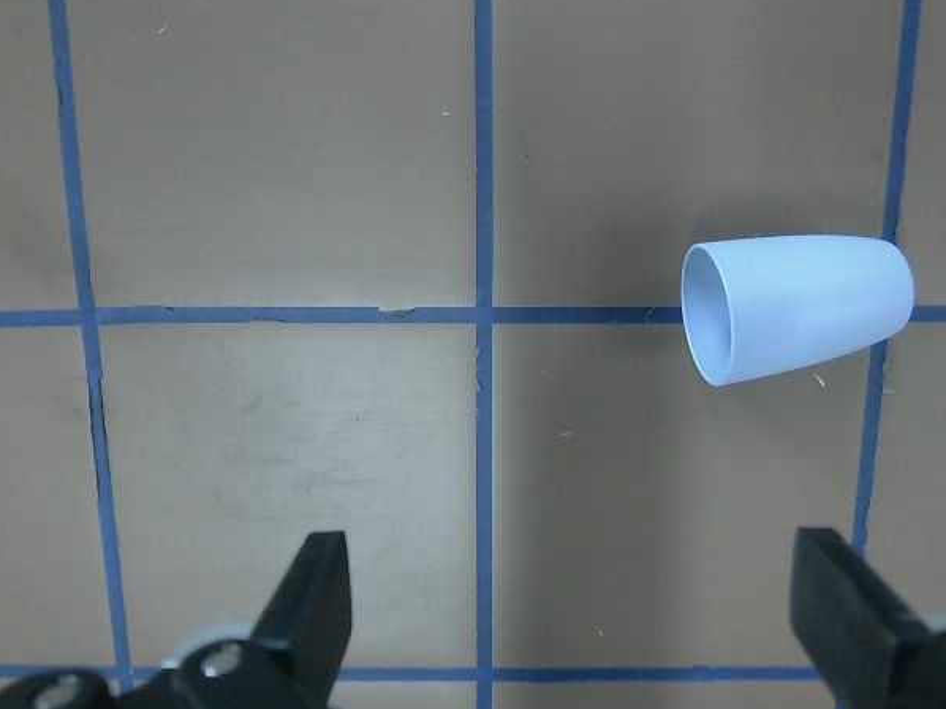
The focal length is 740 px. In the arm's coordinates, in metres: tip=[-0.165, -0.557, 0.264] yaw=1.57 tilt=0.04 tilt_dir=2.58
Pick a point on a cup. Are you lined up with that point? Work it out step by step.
Cup: pixel (796, 309)
Going straight down, the gripper lands at: (536, 346)
Offset right in the image ≈ 0.131 m
Offset up in the image ≈ 0.028 m
Image right, in the arm's axes = (cos(yaw), sin(yaw)) = (cos(1.57), sin(1.57)) = (0.001, 1.000)
Image up, in the arm's axes = (-sin(yaw), cos(yaw)) = (-1.000, 0.001)
Move = offset right × image right + offset up × image up = 0.131 × (0.001, 1.000) + 0.028 × (-1.000, 0.001) = (-0.028, 0.131) m
New position = tip + move = (-0.165, -0.557) + (-0.028, 0.131) = (-0.193, -0.426) m
Length of the move = √((-0.028)² + 0.131²) = 0.134 m
Lined up (within 0.02 m)? 0.134 ≥ 0.02, so no
